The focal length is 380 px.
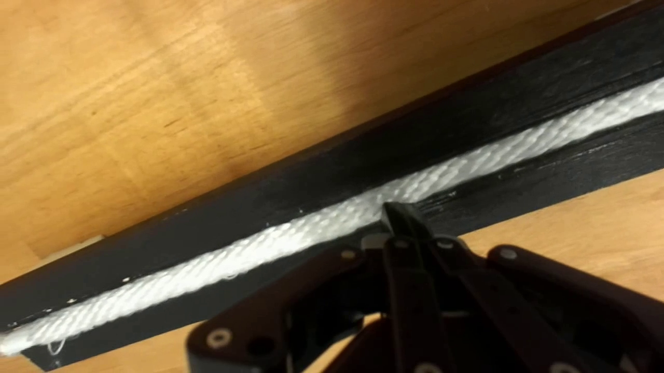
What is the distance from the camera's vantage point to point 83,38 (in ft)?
0.69

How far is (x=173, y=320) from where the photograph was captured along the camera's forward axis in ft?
0.74

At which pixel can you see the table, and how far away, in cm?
(394,52), 20.1 cm

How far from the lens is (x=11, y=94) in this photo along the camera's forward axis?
230 millimetres

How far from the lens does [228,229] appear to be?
0.630 ft

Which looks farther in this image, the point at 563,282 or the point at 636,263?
the point at 636,263

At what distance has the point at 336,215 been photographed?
182 millimetres

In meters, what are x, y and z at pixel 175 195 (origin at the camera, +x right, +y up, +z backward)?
(-0.106, -0.004, -0.255)

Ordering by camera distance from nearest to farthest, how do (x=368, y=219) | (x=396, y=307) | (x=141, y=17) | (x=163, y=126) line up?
(x=396, y=307) < (x=368, y=219) < (x=141, y=17) < (x=163, y=126)

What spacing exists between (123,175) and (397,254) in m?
0.21

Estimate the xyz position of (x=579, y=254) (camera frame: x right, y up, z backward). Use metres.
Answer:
(0.162, -0.043, -0.251)

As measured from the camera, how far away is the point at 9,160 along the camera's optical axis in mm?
253

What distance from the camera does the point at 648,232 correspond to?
0.24 m

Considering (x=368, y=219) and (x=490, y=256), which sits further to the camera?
(x=368, y=219)

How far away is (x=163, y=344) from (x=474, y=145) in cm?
30.5

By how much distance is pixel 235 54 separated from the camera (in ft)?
0.68

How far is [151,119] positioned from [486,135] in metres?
0.19

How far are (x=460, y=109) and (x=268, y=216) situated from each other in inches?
3.97

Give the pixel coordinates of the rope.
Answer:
(280, 242)
